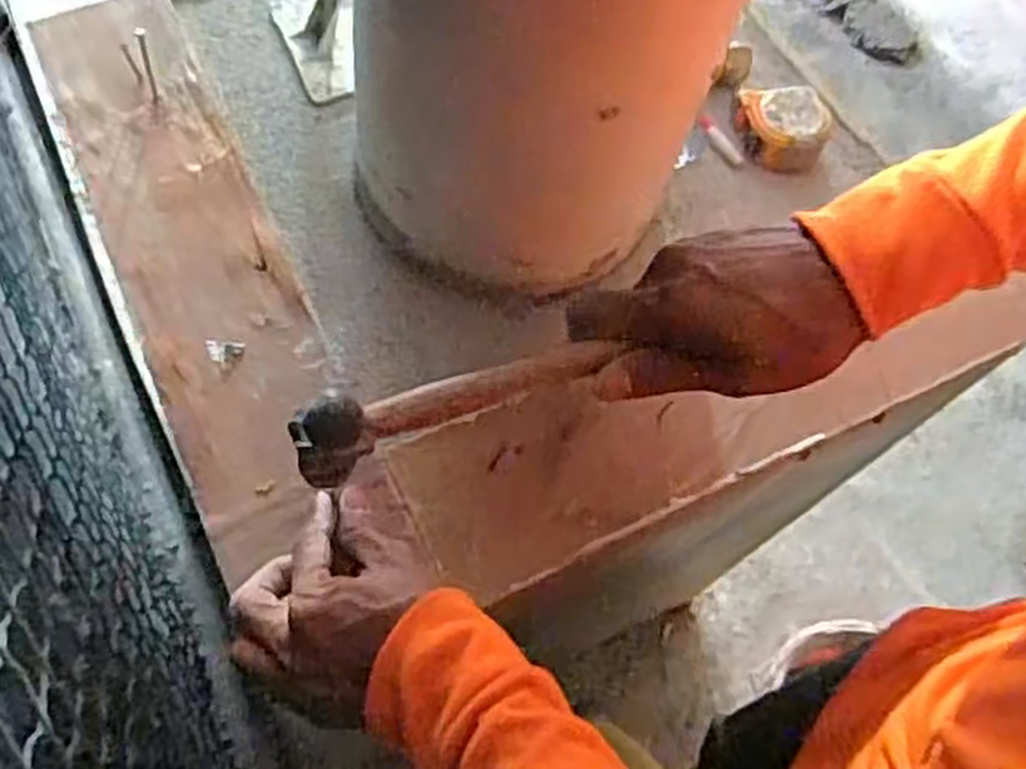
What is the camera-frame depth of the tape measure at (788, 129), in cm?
69.2
